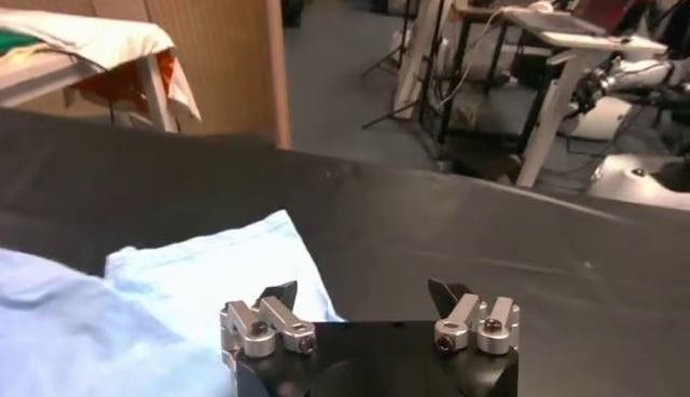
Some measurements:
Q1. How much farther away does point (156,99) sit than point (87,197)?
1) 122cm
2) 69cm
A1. 2) 69cm

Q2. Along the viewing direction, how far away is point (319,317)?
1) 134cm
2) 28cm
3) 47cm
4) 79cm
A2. 2) 28cm

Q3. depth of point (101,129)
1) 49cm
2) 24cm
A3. 1) 49cm

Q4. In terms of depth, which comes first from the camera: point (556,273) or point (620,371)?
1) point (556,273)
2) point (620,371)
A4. 2) point (620,371)

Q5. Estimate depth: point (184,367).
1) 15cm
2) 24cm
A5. 2) 24cm

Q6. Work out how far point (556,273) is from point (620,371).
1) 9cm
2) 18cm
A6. 1) 9cm

